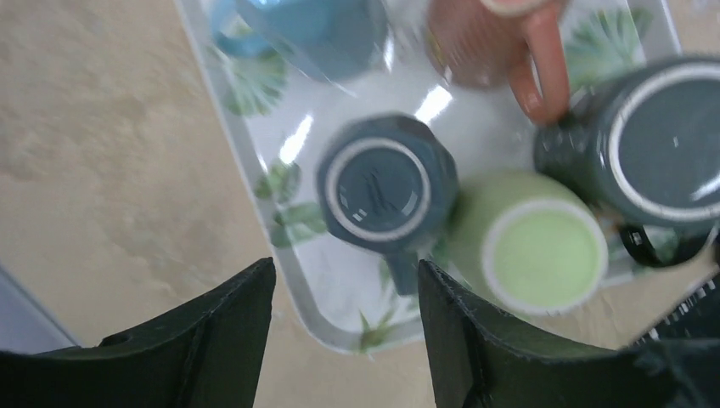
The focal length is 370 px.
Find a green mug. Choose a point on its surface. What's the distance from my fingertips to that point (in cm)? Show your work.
Where the fingertips would meet: at (346, 267), depth ≈ 14.8 cm
Green mug: at (528, 246), depth ≈ 16.9 cm
Forward = object depth - fingertip depth = 16.9 - 14.8 = 2.1 cm
Right of the fingertips ≈ 8.4 cm
Down from the fingertips ≈ -0.6 cm
Total distance = sqrt(forward^2 + right^2 + down^2) = sqrt(2.1^2 + 8.4^2 + (-0.6)^2) = 8.7 cm
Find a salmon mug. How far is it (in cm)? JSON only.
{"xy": [486, 33], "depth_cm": 18.0}
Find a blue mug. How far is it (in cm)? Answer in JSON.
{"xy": [326, 34], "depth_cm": 19.8}
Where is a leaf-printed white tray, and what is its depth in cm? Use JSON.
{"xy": [284, 110], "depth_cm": 28.6}
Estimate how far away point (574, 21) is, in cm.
24.5
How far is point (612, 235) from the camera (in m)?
0.257
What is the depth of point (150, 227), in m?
0.324
